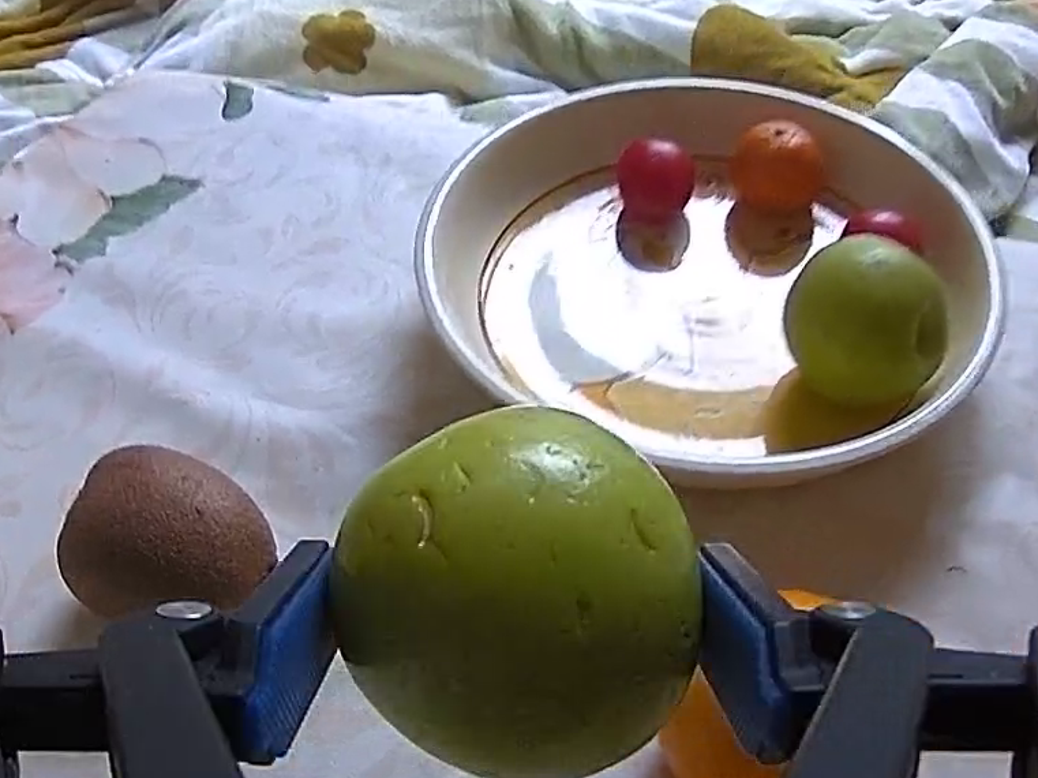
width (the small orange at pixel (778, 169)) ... 3 cm.
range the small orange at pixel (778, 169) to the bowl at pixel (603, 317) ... 9 cm.
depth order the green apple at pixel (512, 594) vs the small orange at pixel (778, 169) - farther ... The small orange.
